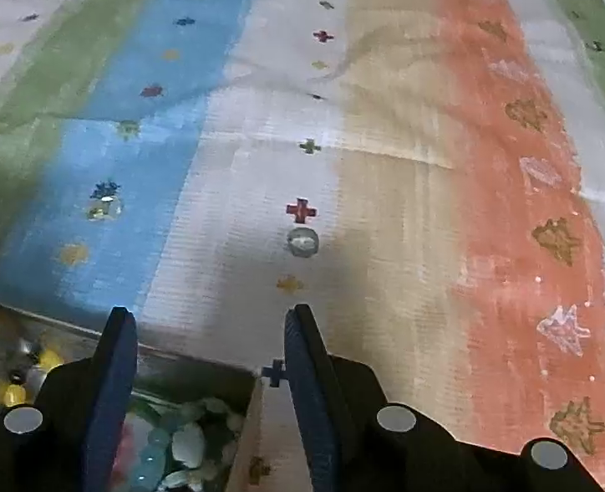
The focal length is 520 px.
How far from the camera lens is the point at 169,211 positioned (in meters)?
0.342

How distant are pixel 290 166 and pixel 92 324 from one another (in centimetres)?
17.6

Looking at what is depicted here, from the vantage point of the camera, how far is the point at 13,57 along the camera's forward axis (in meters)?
0.440

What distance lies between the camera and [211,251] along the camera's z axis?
325 millimetres

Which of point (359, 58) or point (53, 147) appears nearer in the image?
point (53, 147)

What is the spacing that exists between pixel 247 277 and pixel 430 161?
0.167 meters

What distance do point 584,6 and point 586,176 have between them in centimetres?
35.2

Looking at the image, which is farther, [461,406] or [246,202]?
[246,202]

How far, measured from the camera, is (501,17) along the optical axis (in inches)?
20.67

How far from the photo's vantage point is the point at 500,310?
0.314 meters

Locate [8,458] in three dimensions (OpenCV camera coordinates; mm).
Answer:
(-44, 35, 67)

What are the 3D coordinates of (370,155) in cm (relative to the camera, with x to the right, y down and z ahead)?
(5.2, -6.7, 37.8)

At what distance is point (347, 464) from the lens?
8.0 cm

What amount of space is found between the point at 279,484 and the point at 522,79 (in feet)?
1.377

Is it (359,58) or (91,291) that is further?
(359,58)

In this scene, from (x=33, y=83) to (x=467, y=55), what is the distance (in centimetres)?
42.4

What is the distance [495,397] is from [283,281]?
14.8 centimetres

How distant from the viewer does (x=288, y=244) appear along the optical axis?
33.2 centimetres

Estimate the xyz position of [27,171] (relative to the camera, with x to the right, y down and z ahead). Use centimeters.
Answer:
(-21.0, -5.6, 35.3)

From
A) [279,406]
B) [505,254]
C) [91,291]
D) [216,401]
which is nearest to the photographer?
[216,401]

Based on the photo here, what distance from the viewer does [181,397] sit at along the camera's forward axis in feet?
0.815

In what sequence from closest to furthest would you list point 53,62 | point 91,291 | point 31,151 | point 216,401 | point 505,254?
point 216,401 < point 91,291 < point 505,254 < point 31,151 < point 53,62

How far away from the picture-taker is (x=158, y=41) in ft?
1.509
